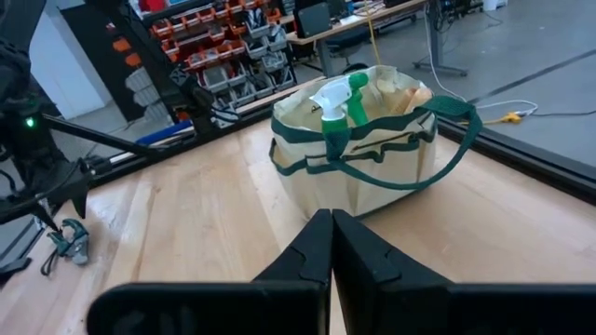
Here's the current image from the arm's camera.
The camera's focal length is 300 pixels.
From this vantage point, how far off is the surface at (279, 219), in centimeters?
roughly 42.2 cm

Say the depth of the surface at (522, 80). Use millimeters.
roughly 2393 mm

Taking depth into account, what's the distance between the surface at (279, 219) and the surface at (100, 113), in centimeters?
roughly 584.9 cm

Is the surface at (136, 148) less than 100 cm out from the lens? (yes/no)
yes

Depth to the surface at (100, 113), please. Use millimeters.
roughly 5086 mm

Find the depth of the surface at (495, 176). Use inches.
roughly 14.6 in

